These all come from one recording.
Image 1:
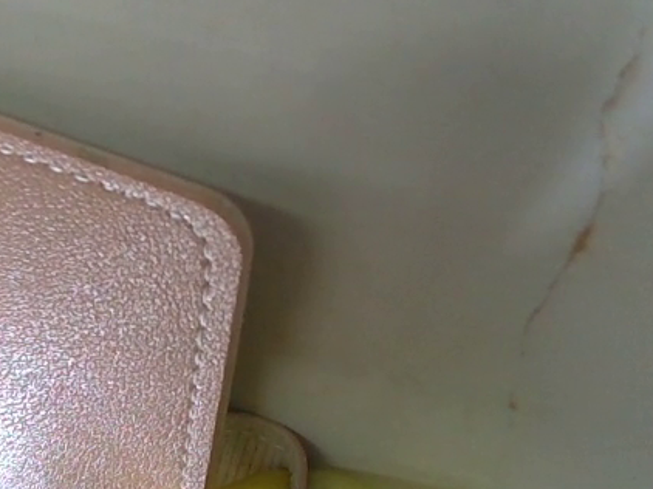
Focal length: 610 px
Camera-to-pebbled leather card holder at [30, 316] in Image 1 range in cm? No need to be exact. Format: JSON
{"value_cm": 8}
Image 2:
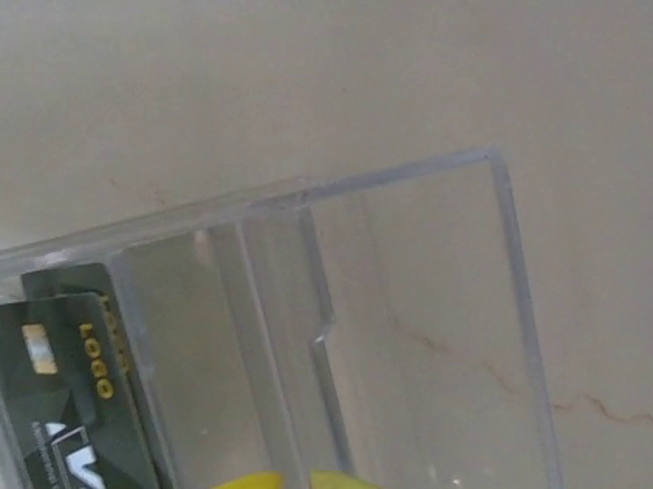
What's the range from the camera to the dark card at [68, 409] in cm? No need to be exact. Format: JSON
{"value_cm": 12}
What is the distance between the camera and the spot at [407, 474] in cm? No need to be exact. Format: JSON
{"value_cm": 17}
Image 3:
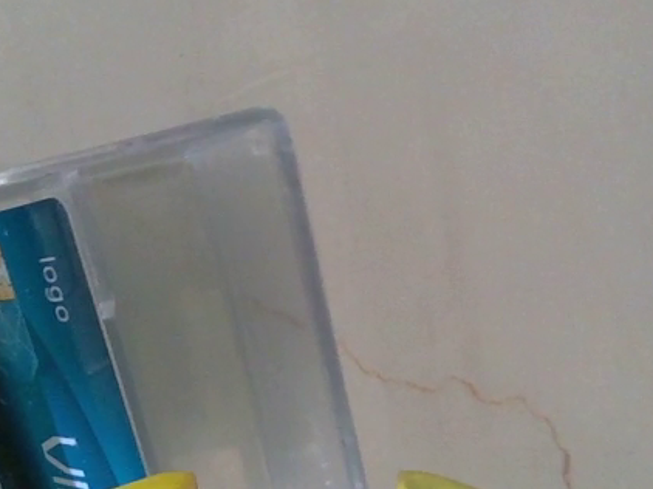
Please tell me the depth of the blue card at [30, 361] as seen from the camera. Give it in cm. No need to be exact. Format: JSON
{"value_cm": 11}
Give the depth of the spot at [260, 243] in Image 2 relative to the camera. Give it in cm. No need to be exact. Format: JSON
{"value_cm": 16}
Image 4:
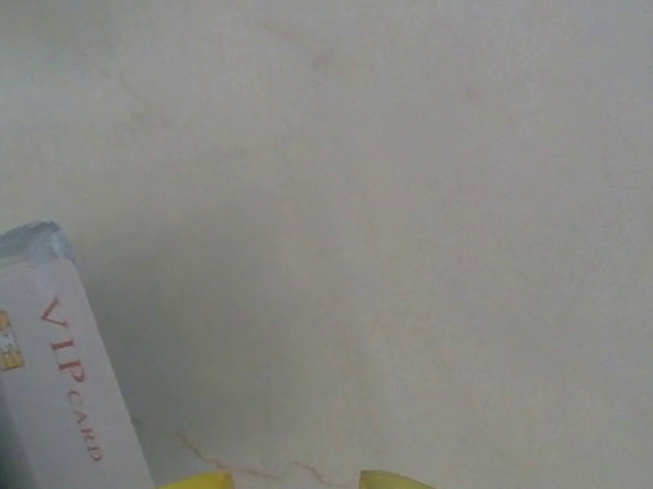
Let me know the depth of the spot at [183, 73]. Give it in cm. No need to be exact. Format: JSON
{"value_cm": 17}
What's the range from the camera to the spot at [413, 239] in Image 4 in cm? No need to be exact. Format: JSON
{"value_cm": 18}
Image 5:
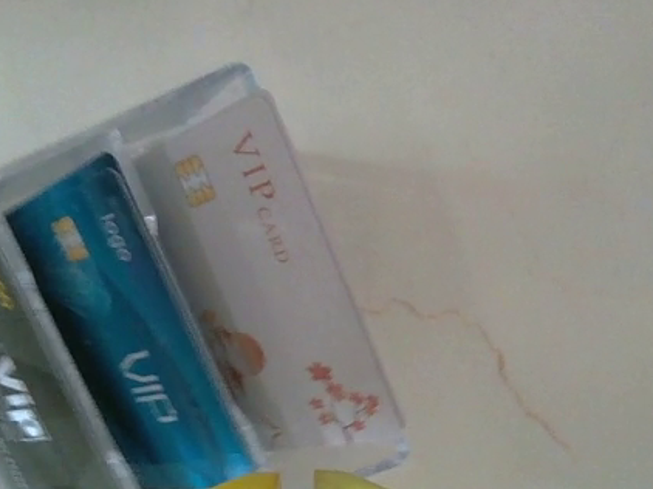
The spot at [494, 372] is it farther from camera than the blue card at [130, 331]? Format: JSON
{"value": true}
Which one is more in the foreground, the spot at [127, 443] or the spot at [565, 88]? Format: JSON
{"value": "spot at [127, 443]"}
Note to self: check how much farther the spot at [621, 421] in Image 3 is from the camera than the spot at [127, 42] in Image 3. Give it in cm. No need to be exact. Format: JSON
{"value_cm": 4}
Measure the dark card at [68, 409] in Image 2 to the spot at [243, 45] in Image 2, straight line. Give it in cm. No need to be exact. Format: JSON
{"value_cm": 9}
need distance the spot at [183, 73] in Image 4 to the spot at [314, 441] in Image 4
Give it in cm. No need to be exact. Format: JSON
{"value_cm": 11}
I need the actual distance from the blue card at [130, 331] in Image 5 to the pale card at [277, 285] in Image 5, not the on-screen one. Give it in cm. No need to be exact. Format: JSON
{"value_cm": 4}
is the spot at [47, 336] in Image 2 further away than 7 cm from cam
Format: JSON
{"value": true}
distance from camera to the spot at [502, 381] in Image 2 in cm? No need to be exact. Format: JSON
{"value_cm": 17}
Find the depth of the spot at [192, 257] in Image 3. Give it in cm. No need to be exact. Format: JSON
{"value_cm": 15}
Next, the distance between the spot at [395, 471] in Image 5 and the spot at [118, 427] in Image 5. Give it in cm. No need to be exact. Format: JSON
{"value_cm": 10}
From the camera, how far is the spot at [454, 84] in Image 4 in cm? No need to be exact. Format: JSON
{"value_cm": 18}
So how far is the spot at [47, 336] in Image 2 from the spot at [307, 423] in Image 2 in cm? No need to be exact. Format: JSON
{"value_cm": 7}
